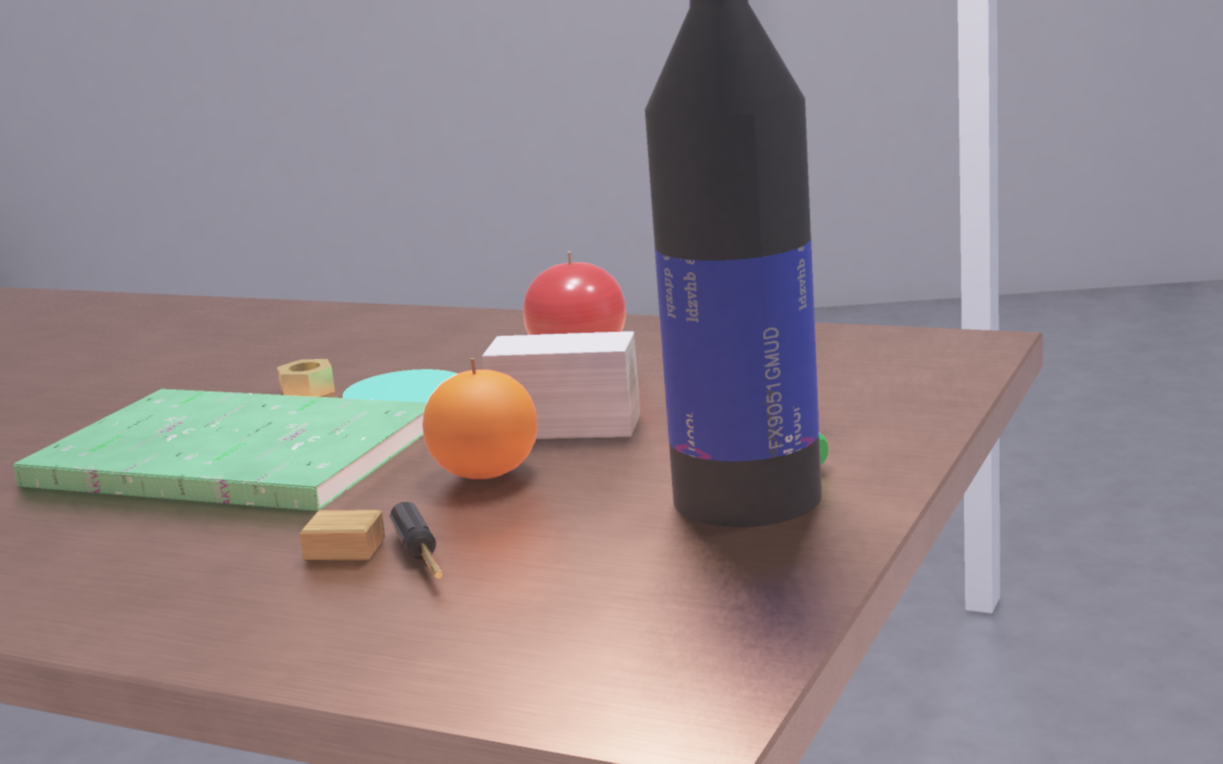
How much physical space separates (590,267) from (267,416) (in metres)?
0.275

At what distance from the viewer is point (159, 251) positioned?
13.388 feet

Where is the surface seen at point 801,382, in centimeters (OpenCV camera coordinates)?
(10.6, 0.0, 87.2)

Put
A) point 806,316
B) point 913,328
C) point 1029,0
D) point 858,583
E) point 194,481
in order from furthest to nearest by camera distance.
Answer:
1. point 1029,0
2. point 913,328
3. point 194,481
4. point 806,316
5. point 858,583

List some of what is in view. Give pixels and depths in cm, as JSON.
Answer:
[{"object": "screwdriver", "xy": [415, 534], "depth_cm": 87.0}, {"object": "block", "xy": [573, 381], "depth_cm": 103.8}]

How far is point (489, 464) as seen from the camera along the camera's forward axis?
37.97 inches

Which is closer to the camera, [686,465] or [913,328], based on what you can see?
[686,465]

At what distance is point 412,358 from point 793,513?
47.1cm

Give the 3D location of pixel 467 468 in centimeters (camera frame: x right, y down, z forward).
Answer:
(-8.9, 5.3, 96.7)

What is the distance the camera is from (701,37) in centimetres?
82.5

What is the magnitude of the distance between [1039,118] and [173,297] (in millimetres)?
2862

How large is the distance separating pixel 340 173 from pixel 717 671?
3.428 meters

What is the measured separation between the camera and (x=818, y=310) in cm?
404.2

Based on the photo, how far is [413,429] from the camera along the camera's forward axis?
3.516ft

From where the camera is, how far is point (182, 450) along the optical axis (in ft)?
3.422

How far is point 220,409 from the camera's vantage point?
1.124 meters

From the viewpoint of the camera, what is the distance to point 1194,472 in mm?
2809

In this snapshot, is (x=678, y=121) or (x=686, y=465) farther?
(x=686, y=465)
